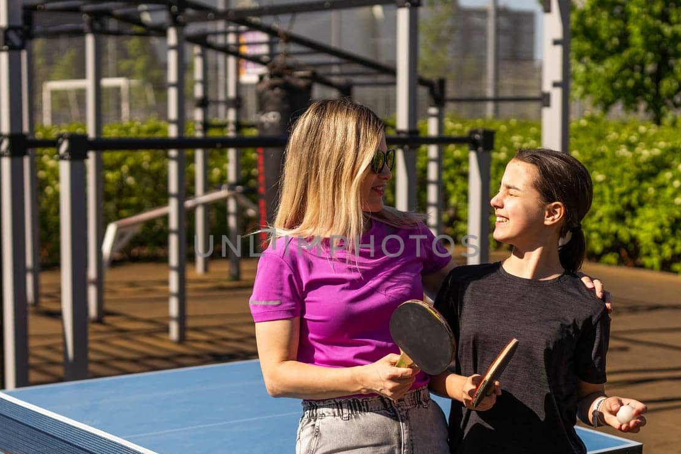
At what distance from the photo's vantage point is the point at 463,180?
14691 mm

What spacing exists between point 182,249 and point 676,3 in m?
9.78

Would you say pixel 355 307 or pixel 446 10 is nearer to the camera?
pixel 355 307

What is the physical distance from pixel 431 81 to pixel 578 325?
8.63 meters

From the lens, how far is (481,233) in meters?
6.38

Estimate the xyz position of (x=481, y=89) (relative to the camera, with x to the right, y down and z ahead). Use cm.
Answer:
(395, -384, 3200)

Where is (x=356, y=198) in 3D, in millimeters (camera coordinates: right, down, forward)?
(33, -57, 2277)

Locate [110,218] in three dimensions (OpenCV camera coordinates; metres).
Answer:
(-2.77, -0.10, 13.73)

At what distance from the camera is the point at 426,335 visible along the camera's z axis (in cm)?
206

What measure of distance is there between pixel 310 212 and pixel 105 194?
38.4 feet

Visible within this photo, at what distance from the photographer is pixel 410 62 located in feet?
22.3

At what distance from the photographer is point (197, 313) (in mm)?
10257

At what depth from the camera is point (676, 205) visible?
472 inches

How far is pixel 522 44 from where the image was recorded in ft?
118

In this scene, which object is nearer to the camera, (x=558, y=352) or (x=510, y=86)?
(x=558, y=352)

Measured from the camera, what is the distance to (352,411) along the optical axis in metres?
2.23

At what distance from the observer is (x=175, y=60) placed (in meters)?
9.63

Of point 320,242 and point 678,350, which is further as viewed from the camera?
point 678,350

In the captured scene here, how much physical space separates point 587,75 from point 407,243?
48.8 feet

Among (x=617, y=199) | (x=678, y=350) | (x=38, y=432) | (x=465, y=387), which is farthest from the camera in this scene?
(x=617, y=199)

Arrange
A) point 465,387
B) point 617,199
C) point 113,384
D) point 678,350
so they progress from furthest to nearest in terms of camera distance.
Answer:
point 617,199
point 678,350
point 113,384
point 465,387

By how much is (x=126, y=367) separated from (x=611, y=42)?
10671 millimetres

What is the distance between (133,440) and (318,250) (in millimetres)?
1368
